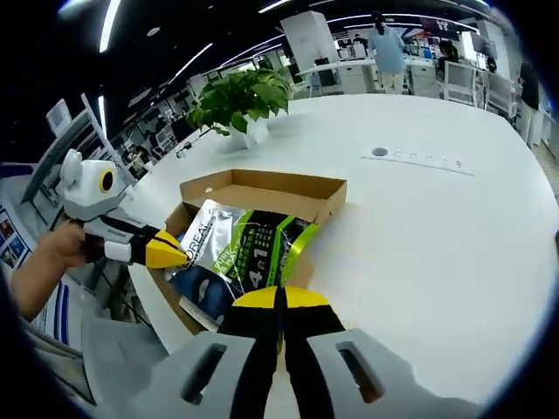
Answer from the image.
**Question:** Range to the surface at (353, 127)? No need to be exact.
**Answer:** That's 51 cm.

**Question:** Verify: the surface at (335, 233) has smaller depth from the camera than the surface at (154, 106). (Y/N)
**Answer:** Y

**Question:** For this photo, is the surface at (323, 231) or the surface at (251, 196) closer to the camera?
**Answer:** That would be the surface at (323, 231).

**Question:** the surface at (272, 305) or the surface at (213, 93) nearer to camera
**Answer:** Looks like the surface at (272, 305).

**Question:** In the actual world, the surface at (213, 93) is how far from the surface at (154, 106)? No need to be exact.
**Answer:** About 670 cm.

